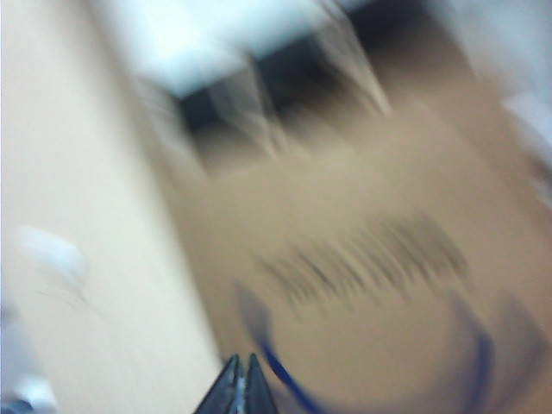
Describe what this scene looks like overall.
The picture is tilted and very blurry, and most of it is filled by a brown surface that looks like a paper bag with pale handles, dark unreadable lettering and blue curved marks. A plain cream-coloured surface with a small white item on it runs down the left side. A dark pointed gripper tip shows at the bottom edge.
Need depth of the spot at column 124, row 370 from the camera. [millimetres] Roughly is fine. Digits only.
358
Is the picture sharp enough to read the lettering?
No, it's too blurry.
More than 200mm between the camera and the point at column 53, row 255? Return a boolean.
True
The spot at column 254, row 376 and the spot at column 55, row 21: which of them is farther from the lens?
spot at column 55, row 21
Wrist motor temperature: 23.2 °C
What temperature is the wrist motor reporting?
The wrist motor is reporting 23.2 °C.
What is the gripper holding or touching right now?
The gripper doesn't appear to be holding anything, and the blur makes it hard to tell whether it is touching anything.
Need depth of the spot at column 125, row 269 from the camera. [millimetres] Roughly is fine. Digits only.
338
